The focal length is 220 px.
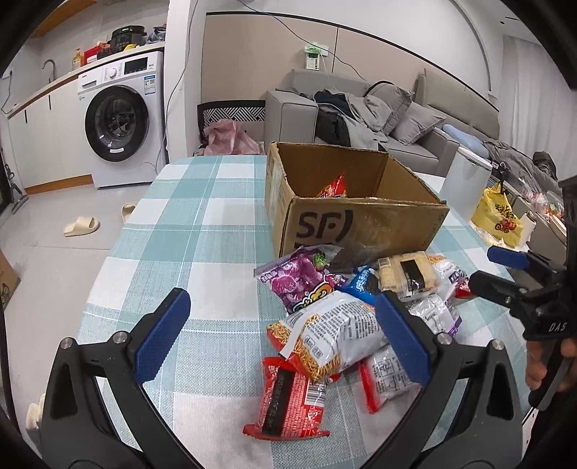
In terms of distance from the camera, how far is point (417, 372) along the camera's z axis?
59mm

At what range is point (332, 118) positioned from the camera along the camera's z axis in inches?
49.44

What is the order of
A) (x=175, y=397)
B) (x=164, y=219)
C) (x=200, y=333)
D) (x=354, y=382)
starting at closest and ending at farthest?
1. (x=175, y=397)
2. (x=354, y=382)
3. (x=200, y=333)
4. (x=164, y=219)

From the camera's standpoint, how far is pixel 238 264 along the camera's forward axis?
1.015ft

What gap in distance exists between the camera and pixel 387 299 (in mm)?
98

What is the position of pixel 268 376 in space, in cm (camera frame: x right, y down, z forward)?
(-1.3, 14.2, 17.5)

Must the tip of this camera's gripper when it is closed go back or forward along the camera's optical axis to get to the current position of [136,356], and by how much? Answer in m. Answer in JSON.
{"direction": "back", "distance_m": 0.076}

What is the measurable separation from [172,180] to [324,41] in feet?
6.748

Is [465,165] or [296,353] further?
[465,165]

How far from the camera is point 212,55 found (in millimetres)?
1509

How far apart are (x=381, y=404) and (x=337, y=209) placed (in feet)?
0.695

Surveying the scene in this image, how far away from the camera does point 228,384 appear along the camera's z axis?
6.97 inches

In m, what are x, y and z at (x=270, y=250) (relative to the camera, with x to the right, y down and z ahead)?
(-0.019, 0.037, 0.338)

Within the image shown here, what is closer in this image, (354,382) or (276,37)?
(354,382)

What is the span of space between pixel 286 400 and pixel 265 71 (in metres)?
2.214

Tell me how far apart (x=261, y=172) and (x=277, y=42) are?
1.828 m

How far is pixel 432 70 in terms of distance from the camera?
66.14 inches

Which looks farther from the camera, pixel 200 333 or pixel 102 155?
pixel 102 155

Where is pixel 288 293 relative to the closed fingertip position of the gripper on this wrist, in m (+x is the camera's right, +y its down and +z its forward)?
(0.006, 0.036, 0.096)

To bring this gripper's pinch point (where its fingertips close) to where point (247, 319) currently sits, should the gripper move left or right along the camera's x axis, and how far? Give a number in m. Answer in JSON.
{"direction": "left", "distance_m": 0.041}

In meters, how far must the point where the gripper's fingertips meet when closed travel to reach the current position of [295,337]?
0.090

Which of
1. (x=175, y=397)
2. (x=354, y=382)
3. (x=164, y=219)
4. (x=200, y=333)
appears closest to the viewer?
(x=175, y=397)

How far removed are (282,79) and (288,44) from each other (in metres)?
0.371

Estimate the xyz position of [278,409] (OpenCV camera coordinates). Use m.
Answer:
(-0.003, 0.151, 0.137)

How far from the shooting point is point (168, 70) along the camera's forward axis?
108.3cm

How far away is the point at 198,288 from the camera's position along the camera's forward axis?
10.58 inches

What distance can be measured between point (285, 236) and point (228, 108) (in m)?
1.973
